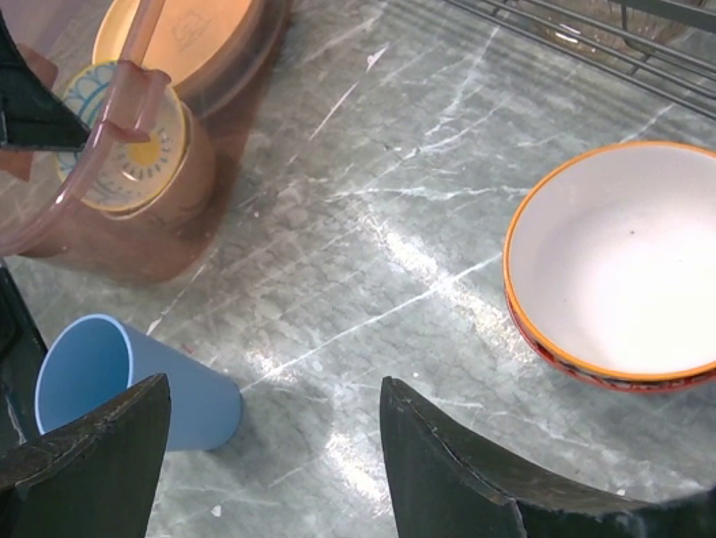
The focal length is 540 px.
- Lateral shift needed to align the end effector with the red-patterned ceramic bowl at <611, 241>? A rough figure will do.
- 7 inches right
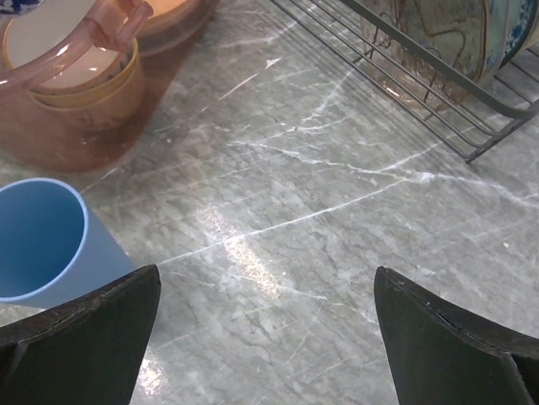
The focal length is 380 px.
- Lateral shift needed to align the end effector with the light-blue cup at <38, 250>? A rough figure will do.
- 7 inches left
